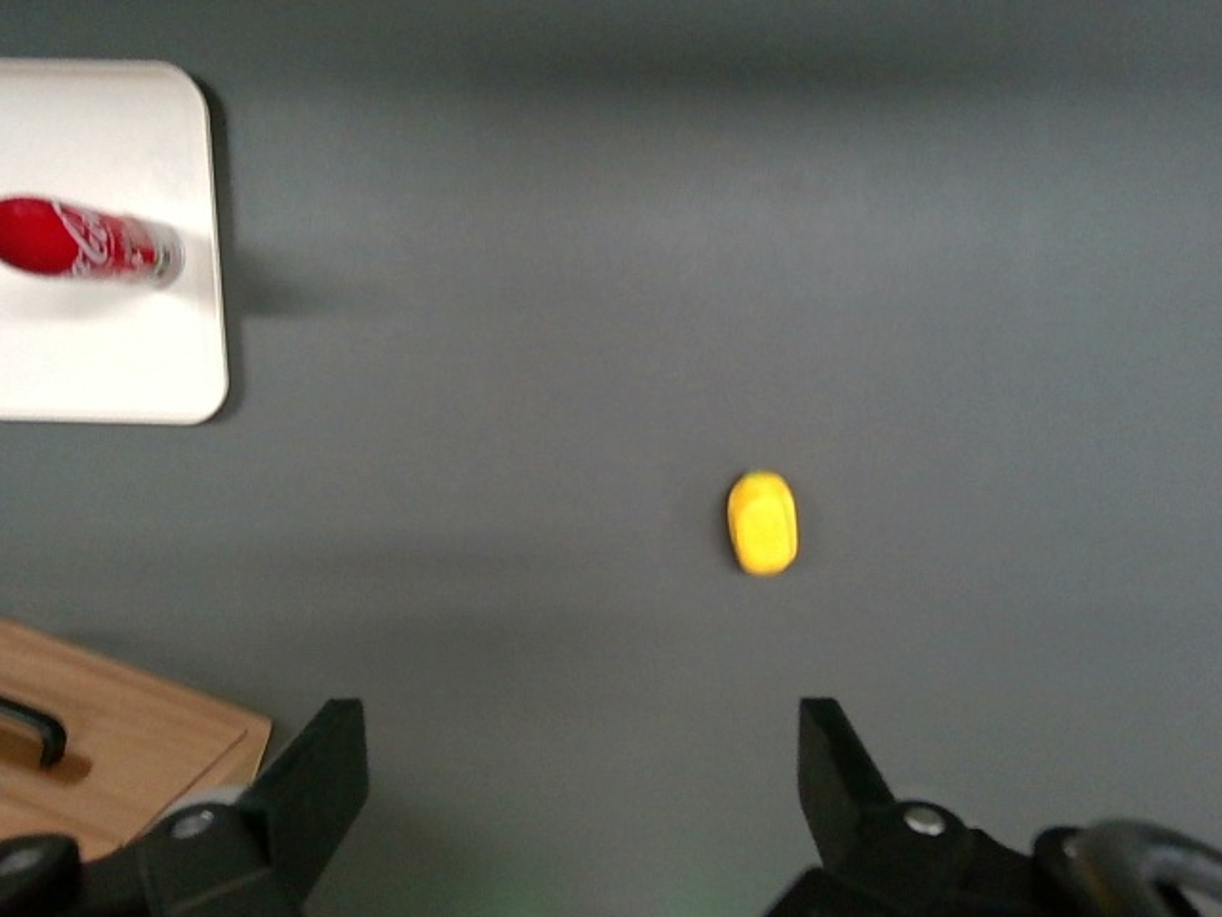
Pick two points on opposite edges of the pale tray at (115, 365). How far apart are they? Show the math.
Actual size ≈ 27.0 cm
Opposite edges: (113, 62), (113, 421)
Apparent size = 421 − 62 = 359 px
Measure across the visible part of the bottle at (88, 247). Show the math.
Actual size ≈ 4.7 cm
Opposite edges: (85, 278), (93, 208)
Apparent size = √((93 − 85)² + (278 − 208)²) = 70 px
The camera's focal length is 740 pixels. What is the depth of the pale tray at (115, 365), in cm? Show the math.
Depth = focal length × actual size / apparent size = 740 × 27.0 / 359 = 55.7 cm
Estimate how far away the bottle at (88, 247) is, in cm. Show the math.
Depth = focal length × actual size / apparent size = 740 × 4.7 / 70 = 49.7 cm
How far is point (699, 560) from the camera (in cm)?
60.2
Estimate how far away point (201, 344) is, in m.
0.575
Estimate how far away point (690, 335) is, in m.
0.571
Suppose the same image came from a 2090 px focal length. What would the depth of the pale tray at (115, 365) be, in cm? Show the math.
Depth = focal length × actual size / apparent size = 2090 × 27.0 / 359 = 157.2 cm
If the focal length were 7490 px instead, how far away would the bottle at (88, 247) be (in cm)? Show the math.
Depth = focal length × actual size / apparent size = 7490 × 4.7 / 70 = 502.9 cm
